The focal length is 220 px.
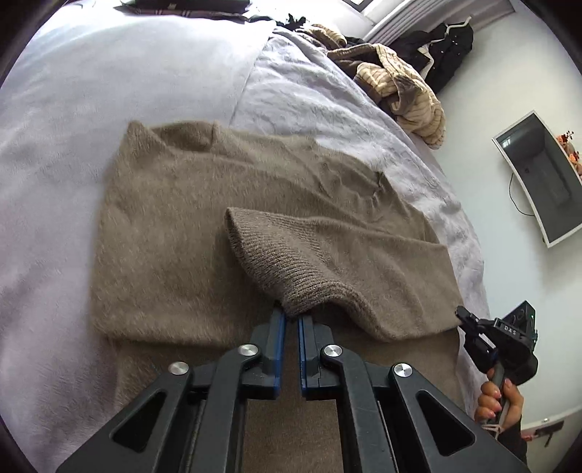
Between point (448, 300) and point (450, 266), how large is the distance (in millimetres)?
80

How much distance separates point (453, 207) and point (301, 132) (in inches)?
17.86

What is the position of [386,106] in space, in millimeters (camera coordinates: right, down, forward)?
(270, -413, 517)

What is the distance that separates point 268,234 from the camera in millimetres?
135

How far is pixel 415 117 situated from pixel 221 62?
531 millimetres

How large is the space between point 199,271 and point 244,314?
36 millimetres

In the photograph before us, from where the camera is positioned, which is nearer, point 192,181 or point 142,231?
point 142,231

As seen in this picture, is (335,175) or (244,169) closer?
(244,169)

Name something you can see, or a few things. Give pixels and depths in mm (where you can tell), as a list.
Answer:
- pale bed cover (65, 108)
- ribbed cuff (276, 262): 120 mm
- fuzzy taupe sweater (174, 225): 123 mm
- mirror (545, 178)

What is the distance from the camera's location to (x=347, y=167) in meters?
0.253

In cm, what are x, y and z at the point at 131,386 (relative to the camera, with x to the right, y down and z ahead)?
(-8.1, 6.9, 7.5)

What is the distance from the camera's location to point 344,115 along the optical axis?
0.313 m

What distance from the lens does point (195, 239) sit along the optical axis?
12.8 centimetres

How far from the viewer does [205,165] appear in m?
0.155

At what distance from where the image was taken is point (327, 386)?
0.063m

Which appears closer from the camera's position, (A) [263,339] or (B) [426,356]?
(A) [263,339]

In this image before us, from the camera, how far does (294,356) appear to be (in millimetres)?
135

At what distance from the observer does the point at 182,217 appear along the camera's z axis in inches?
5.08
